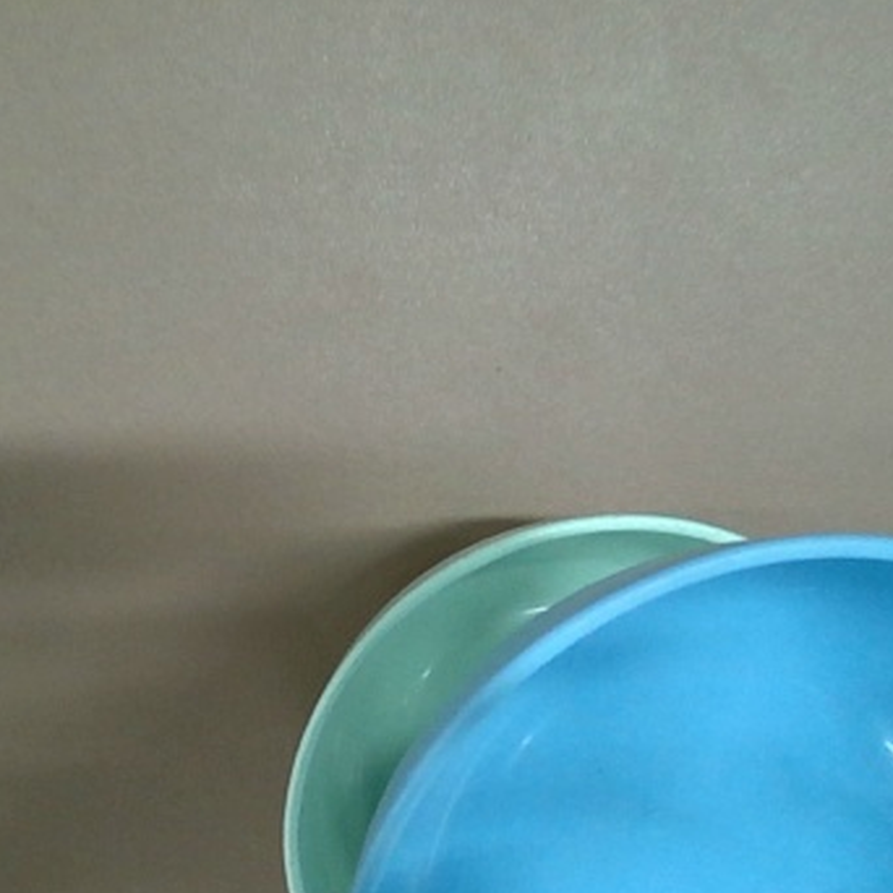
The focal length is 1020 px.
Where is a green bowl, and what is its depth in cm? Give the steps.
Pixel: (439, 633)
Opposite edges: (285, 823), (626, 516)
Apparent size = √((626 − 285)² + (823 − 516)²) = 459 px
True size ≈ 9.1 cm
Distance = focal length × true size / apparent size = 1020 × 9.1 / 459 = 20.2 cm
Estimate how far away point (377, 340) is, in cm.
23.6
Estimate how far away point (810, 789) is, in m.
0.169
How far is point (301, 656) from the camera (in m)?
0.253
